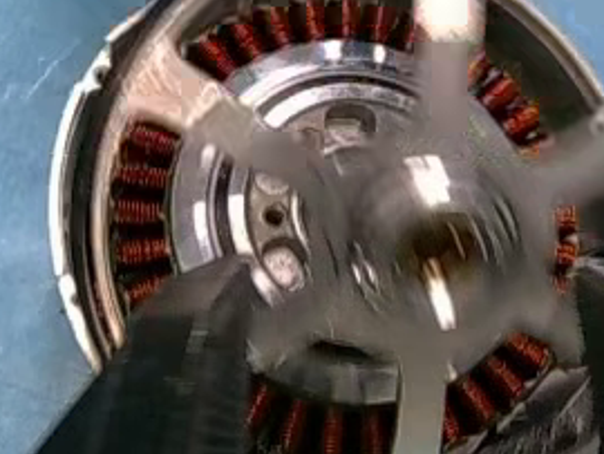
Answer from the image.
What's the z-distance of the spoked rotor at (439, 193) from the camera in millimeters? Answer in a sentence.
Answer:
The spoked rotor at (439, 193) appears at a camera distance of 110mm.
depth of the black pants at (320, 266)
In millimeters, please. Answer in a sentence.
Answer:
I can't find the black pants in this picture.
Need depth of the surface at (274, 298) from the camera. In millimeters, please. Answer in a sentence.
Answer:
Along the camera's viewing axis, the surface at (274, 298) is 121mm out.
